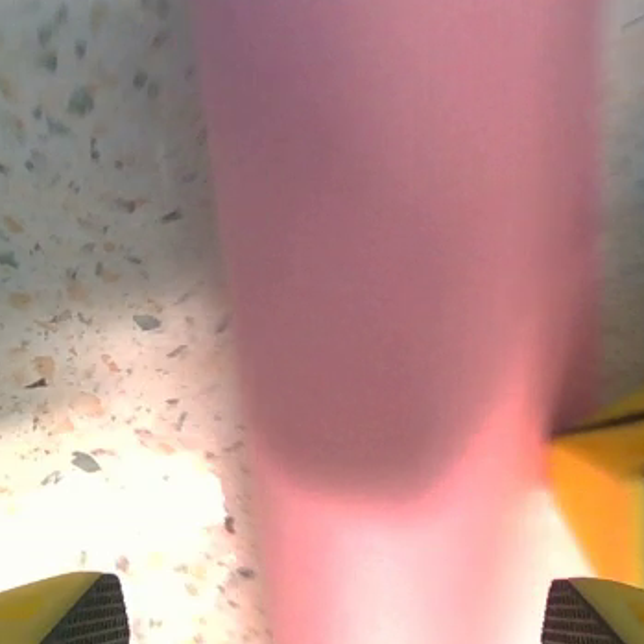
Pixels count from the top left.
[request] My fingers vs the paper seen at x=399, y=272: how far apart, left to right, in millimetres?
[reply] 11 millimetres to the right
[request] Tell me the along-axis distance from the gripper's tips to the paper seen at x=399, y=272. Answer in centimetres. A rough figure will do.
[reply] roughly 5 centimetres
